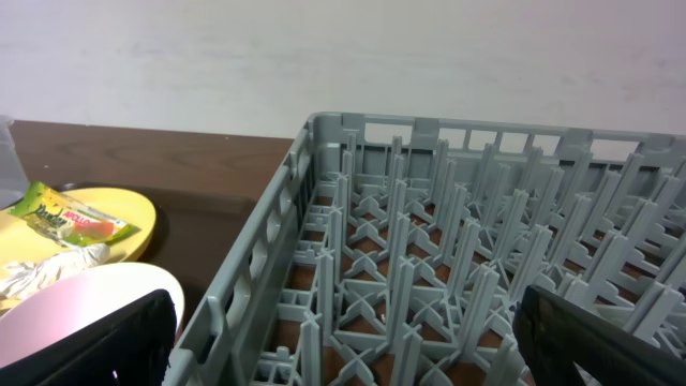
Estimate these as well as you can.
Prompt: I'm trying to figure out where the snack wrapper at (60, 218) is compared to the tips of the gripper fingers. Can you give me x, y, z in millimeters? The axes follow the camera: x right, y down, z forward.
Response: (-303, -6, 280)

